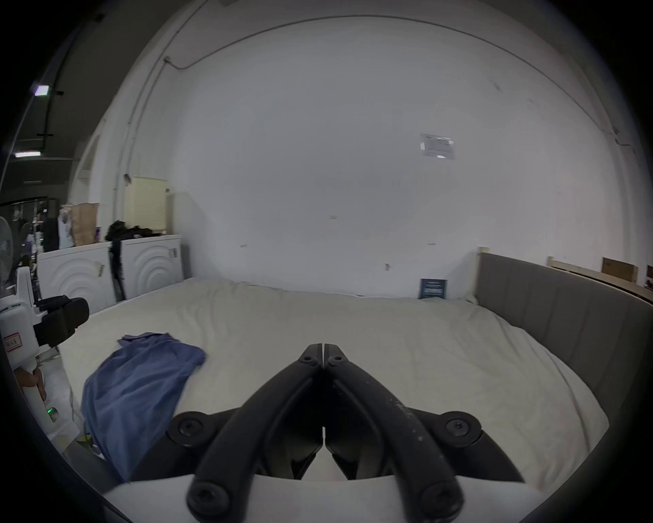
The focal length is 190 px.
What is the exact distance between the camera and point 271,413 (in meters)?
0.050

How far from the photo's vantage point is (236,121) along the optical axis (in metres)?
1.156

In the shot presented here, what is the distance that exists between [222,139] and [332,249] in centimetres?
125.2

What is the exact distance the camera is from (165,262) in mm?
1124

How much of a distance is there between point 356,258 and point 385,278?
8.41 inches

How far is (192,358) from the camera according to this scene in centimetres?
41.1

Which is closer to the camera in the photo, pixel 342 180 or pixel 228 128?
pixel 342 180

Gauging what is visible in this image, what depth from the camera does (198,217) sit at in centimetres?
135.1

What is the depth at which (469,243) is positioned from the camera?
997 mm

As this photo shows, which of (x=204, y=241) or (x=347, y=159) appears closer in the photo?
(x=347, y=159)

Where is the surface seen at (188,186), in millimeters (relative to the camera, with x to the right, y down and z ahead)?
(-1210, -663, 1333)

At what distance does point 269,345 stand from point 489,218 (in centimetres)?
141.0

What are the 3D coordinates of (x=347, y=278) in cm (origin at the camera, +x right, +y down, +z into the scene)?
(12.7, 9.8, 117.8)

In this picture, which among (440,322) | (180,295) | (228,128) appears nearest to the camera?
(440,322)

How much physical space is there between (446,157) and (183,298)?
1.748 m

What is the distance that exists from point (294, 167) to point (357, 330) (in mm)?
1027

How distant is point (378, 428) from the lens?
0.146 ft

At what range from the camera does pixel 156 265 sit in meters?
1.038

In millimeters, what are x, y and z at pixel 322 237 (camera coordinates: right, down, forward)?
(-27, -152, 1174)

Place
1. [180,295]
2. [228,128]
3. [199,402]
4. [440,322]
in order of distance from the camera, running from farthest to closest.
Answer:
[228,128], [180,295], [440,322], [199,402]

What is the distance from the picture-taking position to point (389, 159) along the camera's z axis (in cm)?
102.7

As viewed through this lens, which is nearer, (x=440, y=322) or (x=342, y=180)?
(x=440, y=322)

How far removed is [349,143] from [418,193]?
52.0 centimetres
